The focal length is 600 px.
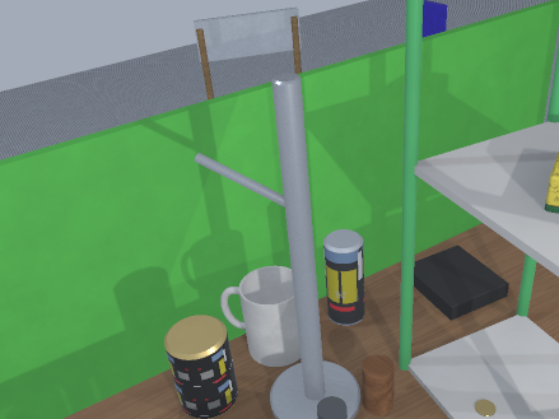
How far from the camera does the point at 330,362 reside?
77.6 centimetres

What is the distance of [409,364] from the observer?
2.515 ft

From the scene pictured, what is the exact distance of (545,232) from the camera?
499 mm

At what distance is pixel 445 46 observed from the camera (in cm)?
121.8

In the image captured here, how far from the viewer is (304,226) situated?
0.59m

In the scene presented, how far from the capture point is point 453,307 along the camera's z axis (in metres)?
0.83

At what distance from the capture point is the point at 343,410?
593 mm

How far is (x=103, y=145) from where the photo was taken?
3.099 feet

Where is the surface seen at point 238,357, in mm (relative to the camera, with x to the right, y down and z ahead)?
(-56, 201, 819)

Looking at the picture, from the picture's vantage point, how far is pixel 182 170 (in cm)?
103.3

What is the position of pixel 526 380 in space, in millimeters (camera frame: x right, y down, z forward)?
(300, 208, 728)

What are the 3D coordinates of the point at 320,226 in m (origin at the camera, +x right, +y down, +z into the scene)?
(0.084, 0.034, 1.252)

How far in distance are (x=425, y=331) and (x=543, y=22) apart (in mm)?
858

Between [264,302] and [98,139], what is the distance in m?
0.36
